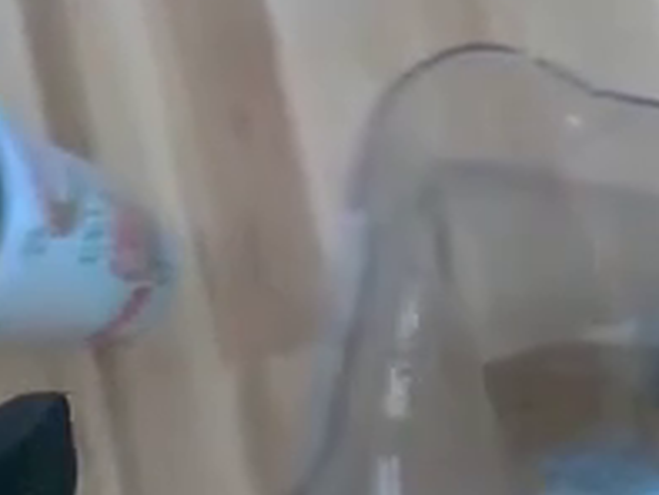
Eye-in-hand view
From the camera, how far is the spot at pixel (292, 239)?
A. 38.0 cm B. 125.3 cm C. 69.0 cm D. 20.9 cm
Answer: A
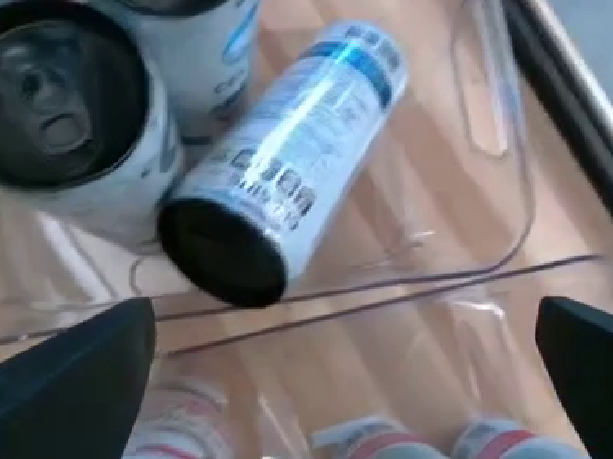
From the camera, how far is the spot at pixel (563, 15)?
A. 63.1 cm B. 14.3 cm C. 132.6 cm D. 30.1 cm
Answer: C
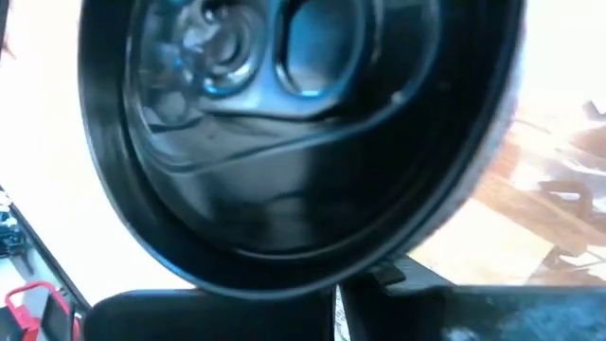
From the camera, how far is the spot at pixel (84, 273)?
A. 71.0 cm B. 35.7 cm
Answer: B
